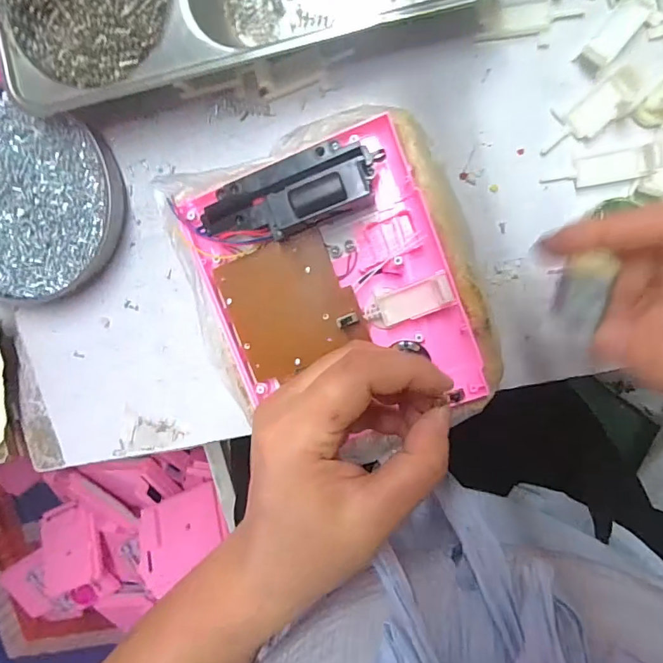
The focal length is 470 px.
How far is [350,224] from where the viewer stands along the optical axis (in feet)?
0.883

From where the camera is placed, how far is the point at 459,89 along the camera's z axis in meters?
0.280

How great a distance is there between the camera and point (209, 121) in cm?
30.3

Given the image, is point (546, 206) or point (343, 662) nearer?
point (343, 662)

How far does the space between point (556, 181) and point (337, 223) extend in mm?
134

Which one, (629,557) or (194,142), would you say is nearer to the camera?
(194,142)

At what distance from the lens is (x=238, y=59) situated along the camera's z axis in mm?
256

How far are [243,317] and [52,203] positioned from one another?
0.159 meters

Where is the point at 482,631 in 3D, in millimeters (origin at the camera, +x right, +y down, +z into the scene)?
(69, 137, 215)

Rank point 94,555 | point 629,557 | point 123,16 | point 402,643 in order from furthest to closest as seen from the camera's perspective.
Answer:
point 94,555
point 629,557
point 123,16
point 402,643

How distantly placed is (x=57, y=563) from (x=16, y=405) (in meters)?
0.780

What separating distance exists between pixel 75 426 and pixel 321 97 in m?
0.289

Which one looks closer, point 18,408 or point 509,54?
point 509,54

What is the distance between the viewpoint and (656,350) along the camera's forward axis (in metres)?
0.162

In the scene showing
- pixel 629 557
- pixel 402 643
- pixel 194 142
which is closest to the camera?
pixel 402 643

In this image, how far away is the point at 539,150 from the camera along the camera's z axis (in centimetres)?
27.9

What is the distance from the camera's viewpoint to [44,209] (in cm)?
31.6

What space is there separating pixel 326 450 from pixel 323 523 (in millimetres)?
30

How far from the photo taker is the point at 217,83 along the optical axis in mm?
294

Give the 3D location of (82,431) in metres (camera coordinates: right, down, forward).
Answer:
(-0.185, 0.074, 0.348)

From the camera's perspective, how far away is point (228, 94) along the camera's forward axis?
297 millimetres

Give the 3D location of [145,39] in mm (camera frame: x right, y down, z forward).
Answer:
(-104, -163, 261)

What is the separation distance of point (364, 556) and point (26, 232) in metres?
0.301
